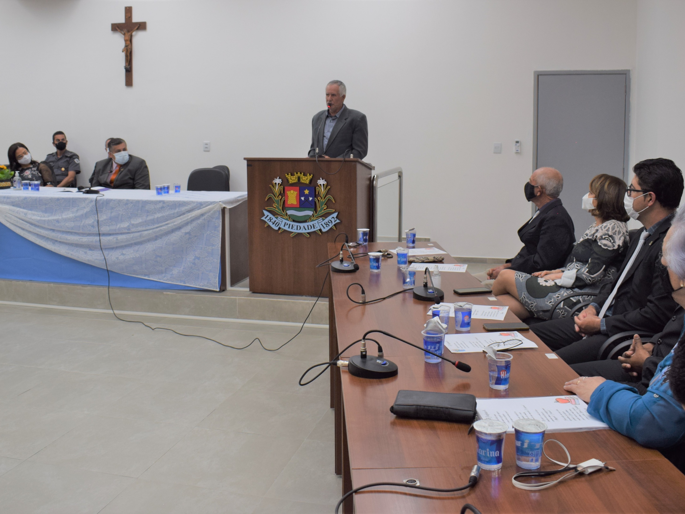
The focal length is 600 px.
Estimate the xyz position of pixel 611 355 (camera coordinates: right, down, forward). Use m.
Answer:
(1.06, 0.39, 2.34)

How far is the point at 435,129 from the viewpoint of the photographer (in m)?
6.70

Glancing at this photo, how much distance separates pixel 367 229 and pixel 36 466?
2.48 meters

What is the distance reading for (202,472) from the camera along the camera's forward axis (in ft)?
7.90

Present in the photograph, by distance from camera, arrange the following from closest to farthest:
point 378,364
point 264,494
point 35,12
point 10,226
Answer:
point 378,364, point 264,494, point 10,226, point 35,12

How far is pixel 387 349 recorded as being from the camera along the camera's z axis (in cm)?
183

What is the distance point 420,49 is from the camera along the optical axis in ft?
21.7

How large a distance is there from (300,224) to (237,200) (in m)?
0.78

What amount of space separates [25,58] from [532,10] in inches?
247

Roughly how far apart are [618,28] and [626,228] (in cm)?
436

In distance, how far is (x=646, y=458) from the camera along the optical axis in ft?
3.92

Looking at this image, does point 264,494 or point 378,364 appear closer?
point 378,364

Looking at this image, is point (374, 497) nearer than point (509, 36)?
Yes

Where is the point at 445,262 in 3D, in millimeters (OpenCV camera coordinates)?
(572, 29, 3304)

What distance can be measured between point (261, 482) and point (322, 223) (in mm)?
2268

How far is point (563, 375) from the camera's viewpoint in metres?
1.61

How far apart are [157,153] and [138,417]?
5.12 meters

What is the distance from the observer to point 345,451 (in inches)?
66.9

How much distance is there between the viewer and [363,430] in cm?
131

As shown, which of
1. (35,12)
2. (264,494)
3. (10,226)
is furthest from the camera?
(35,12)

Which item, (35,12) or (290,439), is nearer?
(290,439)

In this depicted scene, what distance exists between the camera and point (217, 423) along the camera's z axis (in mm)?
2868

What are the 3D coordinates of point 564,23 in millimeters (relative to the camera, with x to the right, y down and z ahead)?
(2381, -2502, 6373)
